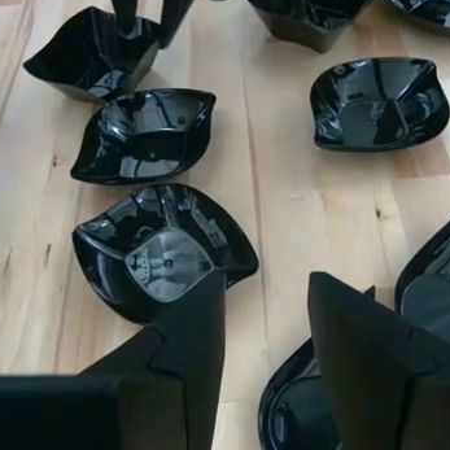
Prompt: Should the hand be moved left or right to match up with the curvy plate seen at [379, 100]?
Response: Right

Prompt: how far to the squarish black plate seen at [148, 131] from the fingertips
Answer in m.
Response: 0.210 m

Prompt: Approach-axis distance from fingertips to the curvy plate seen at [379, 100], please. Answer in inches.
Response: 8.1 in

